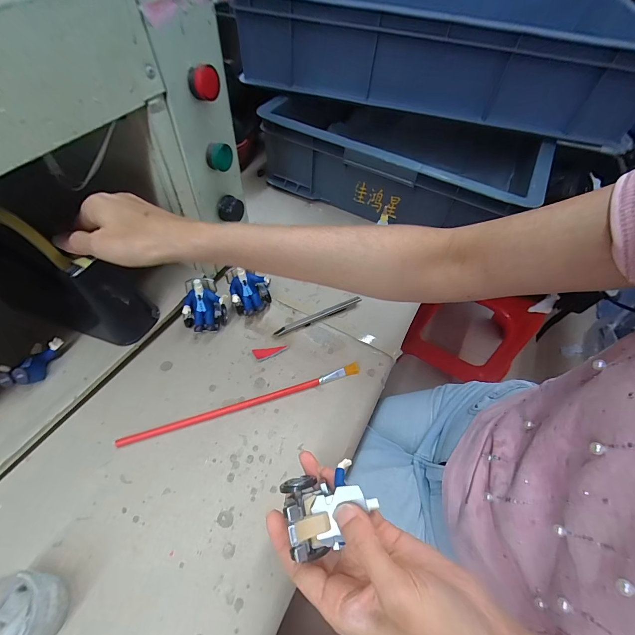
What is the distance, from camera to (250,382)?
373 mm

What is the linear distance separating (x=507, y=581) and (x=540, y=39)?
24.00 inches

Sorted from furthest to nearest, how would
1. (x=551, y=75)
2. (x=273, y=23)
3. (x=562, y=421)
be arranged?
(x=273, y=23) > (x=551, y=75) > (x=562, y=421)

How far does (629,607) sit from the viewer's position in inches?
7.07

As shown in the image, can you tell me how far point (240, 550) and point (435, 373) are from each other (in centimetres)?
92.7

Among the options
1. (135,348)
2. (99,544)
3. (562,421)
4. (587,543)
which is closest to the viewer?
(587,543)

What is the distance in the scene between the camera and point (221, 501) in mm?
304

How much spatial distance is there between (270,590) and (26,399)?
30.1cm

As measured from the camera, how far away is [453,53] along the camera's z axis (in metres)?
0.453

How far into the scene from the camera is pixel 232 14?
0.476m

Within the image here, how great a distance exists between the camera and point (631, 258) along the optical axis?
190 millimetres

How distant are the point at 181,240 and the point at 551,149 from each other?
53.7 centimetres

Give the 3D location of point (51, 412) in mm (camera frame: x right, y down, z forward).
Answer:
(-264, 94, 324)

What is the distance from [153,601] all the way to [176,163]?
0.384 m

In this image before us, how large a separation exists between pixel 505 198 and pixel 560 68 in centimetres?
19.3

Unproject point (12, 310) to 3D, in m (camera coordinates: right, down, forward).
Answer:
(-0.363, -0.008, 0.388)

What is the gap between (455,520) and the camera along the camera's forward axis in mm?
352

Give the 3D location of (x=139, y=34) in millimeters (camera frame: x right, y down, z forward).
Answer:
(-135, -214, 247)

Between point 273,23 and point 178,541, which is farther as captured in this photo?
point 273,23

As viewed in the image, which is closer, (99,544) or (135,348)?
(99,544)

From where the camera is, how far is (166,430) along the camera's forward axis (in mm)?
338

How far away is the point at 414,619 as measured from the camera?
174mm

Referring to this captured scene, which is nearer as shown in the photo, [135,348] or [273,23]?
[135,348]
